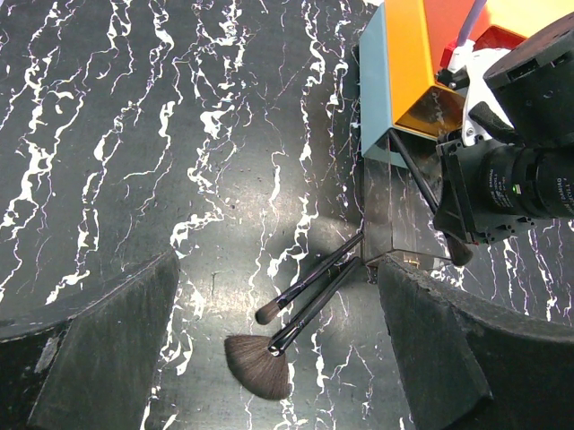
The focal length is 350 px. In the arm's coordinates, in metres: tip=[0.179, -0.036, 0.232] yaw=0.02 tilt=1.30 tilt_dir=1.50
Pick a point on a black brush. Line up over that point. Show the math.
Black brush: pixel (267, 313)
Where the gripper would land: (207, 323)
Error right in the image ~ 0.059 m
Error up in the image ~ 0.012 m
Image right, in the arm's axes = (cos(yaw), sin(yaw)) = (cos(0.02), sin(0.02)) = (1.000, 0.020)
Image up, in the arm's axes = (-sin(yaw), cos(yaw)) = (-0.020, 1.000)
Move = error right * image right + error up * image up = 0.059 * (1.000, 0.020) + 0.012 * (-0.020, 1.000) = (0.059, 0.013) m
Target = tip + move = (0.179, -0.036) + (0.059, 0.013) = (0.238, -0.023) m
Length of the move = sqrt(0.059**2 + 0.013**2) = 0.060 m
Already lined up (within 0.02 m)? 0.060 >= 0.02, so no
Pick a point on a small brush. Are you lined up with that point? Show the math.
Small brush: pixel (461, 254)
Where the gripper would land: (207, 323)
Error right in the image ~ 0.249 m
Error up in the image ~ 0.070 m
Image right, in the arm's axes = (cos(yaw), sin(yaw)) = (cos(0.02), sin(0.02)) = (1.000, 0.020)
Image up, in the arm's axes = (-sin(yaw), cos(yaw)) = (-0.020, 1.000)
Move = error right * image right + error up * image up = 0.249 * (1.000, 0.020) + 0.070 * (-0.020, 1.000) = (0.248, 0.075) m
Target = tip + move = (0.179, -0.036) + (0.248, 0.075) = (0.427, 0.039) m
Length of the move = sqrt(0.248**2 + 0.075**2) = 0.259 m
Lined up (within 0.02 m)? 0.259 >= 0.02, so no
